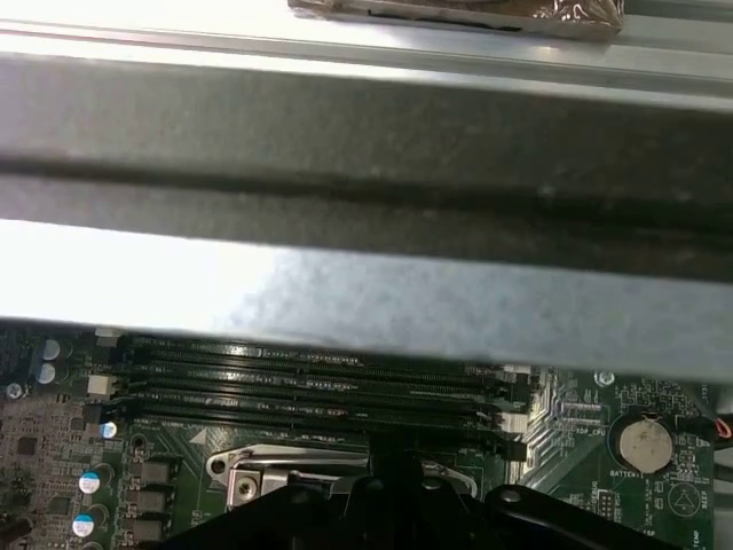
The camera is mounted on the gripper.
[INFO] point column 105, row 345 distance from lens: 0.162 m
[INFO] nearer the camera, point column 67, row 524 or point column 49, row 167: Point column 49, row 167
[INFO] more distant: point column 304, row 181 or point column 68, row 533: Point column 68, row 533
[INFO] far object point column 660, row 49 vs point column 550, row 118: Point column 660, row 49
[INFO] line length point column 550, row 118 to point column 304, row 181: 0.018 m
